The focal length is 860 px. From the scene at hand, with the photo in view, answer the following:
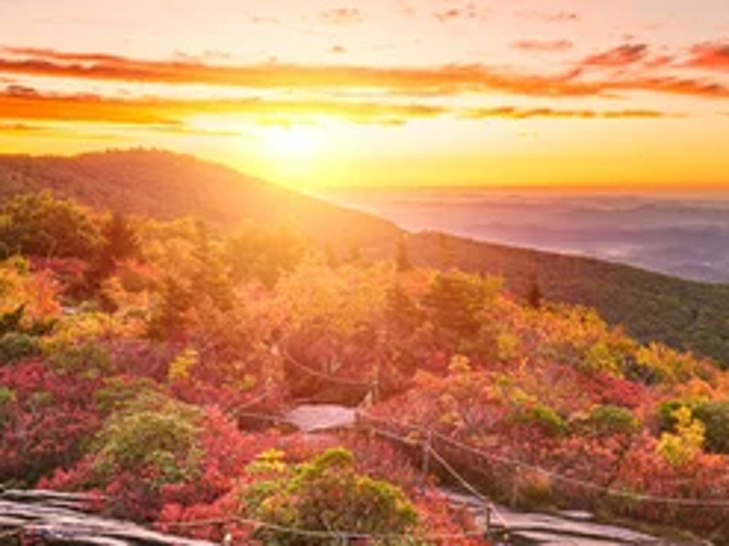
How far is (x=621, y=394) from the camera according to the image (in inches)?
972

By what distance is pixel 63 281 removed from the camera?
3963 centimetres

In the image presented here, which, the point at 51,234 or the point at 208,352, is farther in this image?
the point at 51,234

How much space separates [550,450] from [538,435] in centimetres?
59

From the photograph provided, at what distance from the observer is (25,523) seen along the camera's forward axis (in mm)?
12278

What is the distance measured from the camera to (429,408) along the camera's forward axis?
21.6 m

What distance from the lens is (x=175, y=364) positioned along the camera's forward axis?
2195cm

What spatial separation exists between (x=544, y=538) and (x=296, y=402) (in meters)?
10.5

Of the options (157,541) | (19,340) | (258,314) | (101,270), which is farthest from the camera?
(101,270)

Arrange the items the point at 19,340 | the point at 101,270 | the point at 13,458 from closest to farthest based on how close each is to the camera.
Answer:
the point at 13,458 < the point at 19,340 < the point at 101,270

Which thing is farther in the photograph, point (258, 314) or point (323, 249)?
point (323, 249)

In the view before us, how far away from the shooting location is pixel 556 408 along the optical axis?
21839mm

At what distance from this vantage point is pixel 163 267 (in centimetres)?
4353

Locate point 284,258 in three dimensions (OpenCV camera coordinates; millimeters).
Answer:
(-3506, -616, 40968)

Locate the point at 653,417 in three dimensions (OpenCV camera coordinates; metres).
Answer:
(7.63, 3.83, 21.58)

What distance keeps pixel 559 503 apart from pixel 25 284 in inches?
903

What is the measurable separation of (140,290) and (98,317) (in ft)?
38.4

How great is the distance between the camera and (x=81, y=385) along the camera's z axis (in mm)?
19976

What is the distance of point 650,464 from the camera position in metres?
18.6

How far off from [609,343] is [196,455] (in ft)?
65.8

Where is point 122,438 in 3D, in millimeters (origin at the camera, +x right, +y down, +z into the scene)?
(-4081, 2892, 15468)

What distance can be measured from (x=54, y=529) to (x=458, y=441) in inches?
396

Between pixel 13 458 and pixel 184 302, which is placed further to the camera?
pixel 184 302
